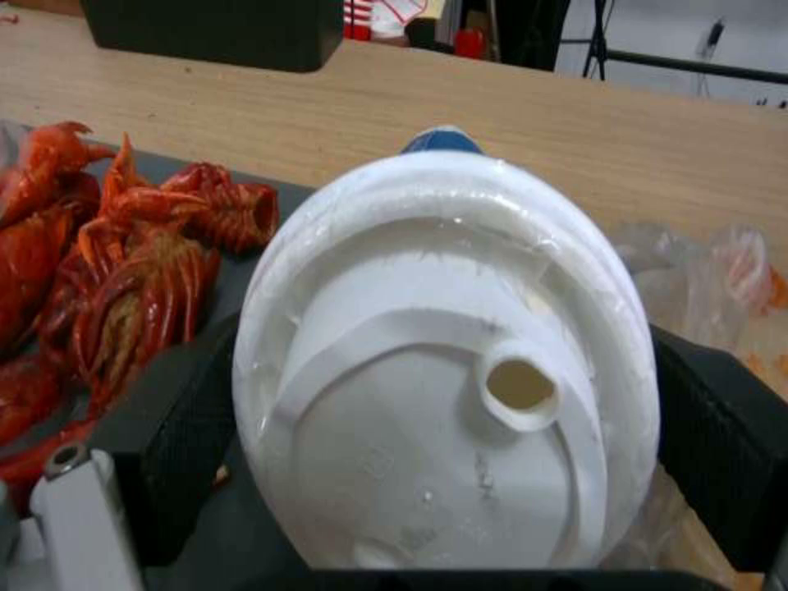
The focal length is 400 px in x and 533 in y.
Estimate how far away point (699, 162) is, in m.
0.289
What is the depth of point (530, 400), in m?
0.066
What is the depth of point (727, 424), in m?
0.074
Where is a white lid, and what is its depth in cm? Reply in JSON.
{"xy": [409, 296], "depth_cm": 6.4}
